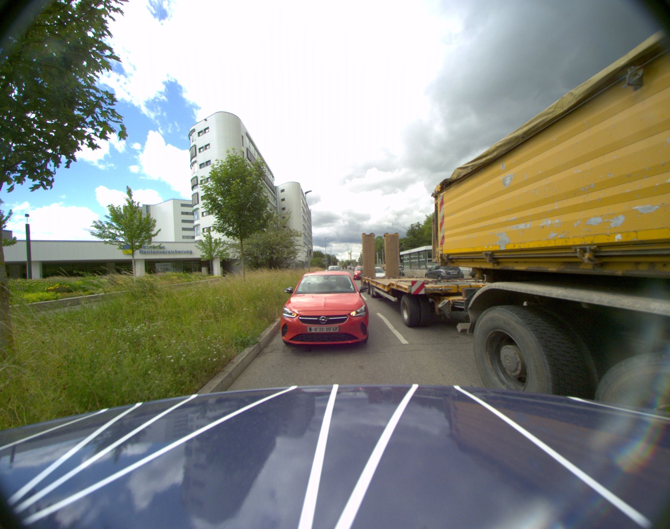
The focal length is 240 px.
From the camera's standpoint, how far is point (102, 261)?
1341 inches

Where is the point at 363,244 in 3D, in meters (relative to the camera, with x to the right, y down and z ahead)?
(1.68, -1.36, 14.35)

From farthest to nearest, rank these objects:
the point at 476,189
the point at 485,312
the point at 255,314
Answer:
1. the point at 255,314
2. the point at 485,312
3. the point at 476,189

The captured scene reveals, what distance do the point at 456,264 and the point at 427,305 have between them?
2.62 metres

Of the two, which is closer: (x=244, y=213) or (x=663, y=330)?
(x=663, y=330)

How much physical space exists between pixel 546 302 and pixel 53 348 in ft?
22.1

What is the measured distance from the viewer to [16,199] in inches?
125

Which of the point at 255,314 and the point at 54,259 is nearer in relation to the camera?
the point at 255,314

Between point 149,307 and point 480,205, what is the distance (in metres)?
7.13

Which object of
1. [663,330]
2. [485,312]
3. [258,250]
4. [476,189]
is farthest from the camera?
[258,250]

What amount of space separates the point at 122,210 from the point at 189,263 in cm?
2971

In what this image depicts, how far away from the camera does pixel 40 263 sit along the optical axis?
2870cm

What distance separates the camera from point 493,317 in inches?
110

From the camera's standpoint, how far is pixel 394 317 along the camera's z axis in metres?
7.53

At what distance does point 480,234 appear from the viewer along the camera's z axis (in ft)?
8.24

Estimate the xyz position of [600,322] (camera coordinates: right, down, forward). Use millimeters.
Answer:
(1699, 355, 1513)

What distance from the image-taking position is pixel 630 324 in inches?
56.4

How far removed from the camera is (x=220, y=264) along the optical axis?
39.0 m

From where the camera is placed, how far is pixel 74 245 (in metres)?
29.5

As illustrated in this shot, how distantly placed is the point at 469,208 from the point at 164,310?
6887mm

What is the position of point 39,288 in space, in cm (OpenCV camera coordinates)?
(-1545, 110, 1223)

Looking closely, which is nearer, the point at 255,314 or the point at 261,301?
the point at 255,314

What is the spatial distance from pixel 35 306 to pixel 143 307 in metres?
8.62
